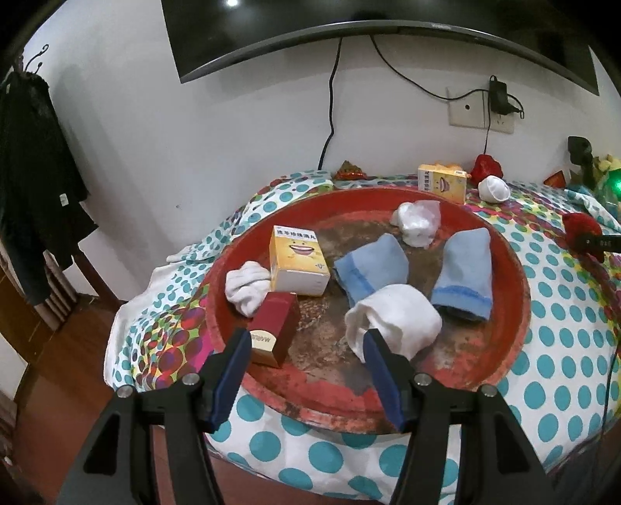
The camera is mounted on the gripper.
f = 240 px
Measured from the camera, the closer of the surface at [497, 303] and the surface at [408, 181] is the surface at [497, 303].
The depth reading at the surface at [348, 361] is 17.8 centimetres.
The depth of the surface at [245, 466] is 12.7 centimetres.
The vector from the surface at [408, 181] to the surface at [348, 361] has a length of 38.3 centimetres.
